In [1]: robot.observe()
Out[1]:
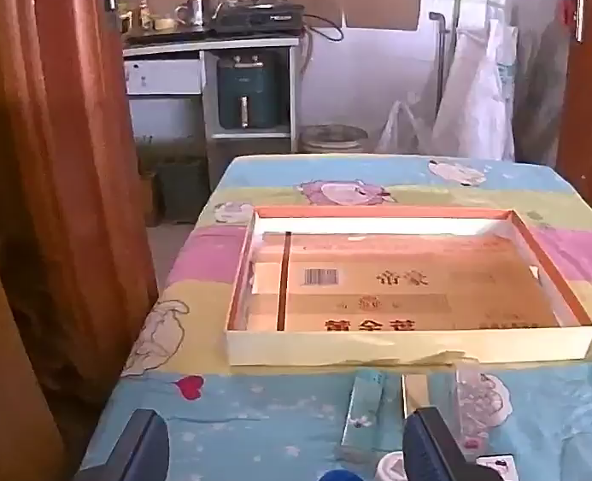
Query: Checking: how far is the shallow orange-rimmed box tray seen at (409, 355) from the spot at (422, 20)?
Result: 2115 mm
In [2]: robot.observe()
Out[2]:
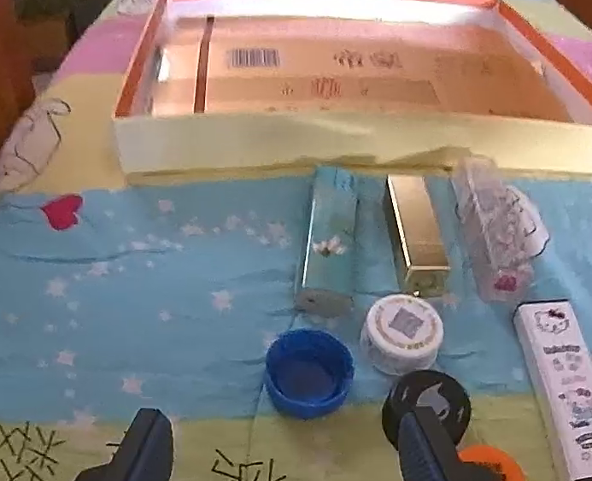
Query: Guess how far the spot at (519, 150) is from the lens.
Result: 269 mm
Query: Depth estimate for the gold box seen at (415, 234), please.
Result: 215 mm
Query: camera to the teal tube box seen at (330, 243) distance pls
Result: 217 mm
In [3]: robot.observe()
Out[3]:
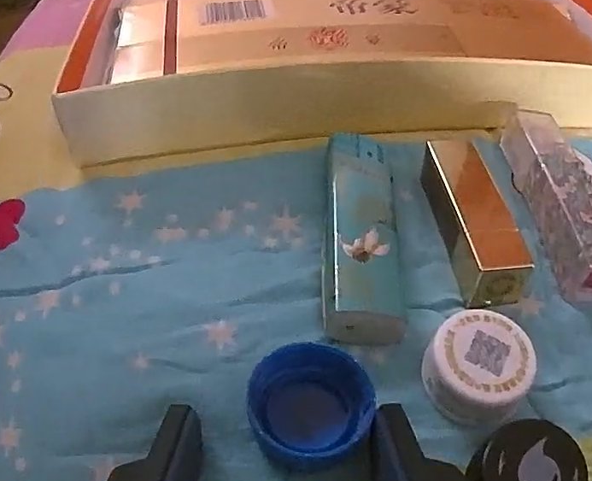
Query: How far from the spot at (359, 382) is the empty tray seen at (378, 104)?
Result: 116 mm
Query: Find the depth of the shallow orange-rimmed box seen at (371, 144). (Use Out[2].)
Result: 261 mm
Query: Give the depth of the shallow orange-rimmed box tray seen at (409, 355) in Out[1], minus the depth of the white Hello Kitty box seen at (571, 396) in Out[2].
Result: 223 mm
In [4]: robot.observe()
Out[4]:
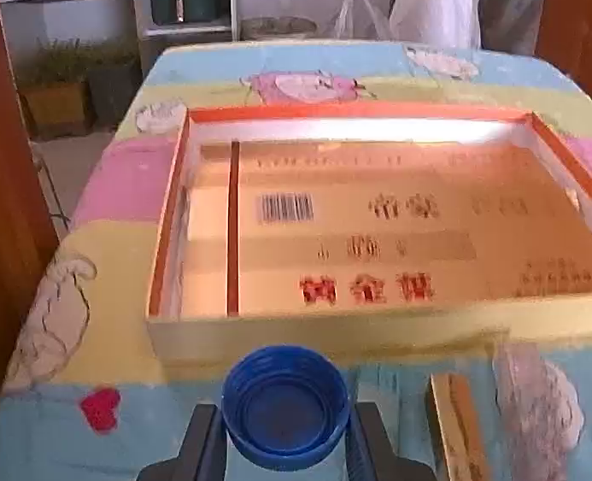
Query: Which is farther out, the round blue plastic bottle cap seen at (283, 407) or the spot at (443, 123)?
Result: the spot at (443, 123)
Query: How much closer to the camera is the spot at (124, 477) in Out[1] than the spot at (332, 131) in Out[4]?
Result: 337 mm
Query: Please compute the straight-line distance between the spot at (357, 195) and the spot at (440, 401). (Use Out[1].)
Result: 388 mm
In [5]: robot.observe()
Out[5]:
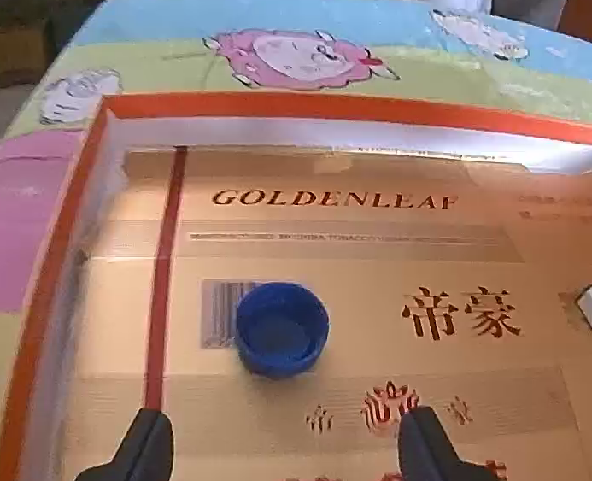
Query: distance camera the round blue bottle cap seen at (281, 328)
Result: 171 mm
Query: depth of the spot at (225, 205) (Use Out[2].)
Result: 244 mm
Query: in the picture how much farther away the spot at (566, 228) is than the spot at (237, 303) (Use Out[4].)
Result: 55 mm
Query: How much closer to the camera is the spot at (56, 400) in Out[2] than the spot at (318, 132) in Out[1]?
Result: 2056 mm
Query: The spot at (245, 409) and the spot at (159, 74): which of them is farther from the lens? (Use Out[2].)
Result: the spot at (159, 74)
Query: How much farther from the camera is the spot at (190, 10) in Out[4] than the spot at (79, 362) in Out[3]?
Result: 1537 mm
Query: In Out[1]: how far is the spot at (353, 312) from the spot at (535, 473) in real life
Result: 212 mm
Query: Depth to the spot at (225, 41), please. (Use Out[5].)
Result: 370 mm
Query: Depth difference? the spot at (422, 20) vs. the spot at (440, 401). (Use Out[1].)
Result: 1794 mm
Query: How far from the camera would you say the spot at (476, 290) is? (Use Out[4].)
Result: 294 mm
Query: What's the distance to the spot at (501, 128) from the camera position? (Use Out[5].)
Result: 265 mm
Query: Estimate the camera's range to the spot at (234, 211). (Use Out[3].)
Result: 174 mm
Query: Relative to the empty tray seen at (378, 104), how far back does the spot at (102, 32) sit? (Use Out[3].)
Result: 49 mm
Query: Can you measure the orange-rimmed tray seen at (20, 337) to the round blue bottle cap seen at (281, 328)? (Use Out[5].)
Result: 83 mm
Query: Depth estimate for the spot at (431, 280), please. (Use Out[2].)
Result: 205 mm
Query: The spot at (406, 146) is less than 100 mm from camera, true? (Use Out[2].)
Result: no
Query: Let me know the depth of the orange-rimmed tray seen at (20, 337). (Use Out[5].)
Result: 137 mm
